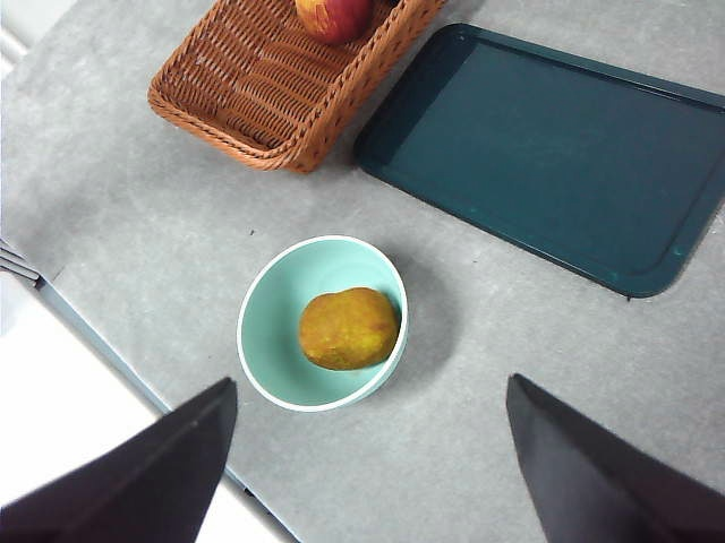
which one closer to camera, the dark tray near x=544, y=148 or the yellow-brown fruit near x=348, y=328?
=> The yellow-brown fruit.
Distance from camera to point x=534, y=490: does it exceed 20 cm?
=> No.
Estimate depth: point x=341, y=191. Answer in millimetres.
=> Approximately 437 mm.
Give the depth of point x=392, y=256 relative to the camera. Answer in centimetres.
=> Approximately 40.0 cm.
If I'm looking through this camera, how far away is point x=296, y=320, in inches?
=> Approximately 15.1 in.
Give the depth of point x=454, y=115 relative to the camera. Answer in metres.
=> Approximately 0.428 m.
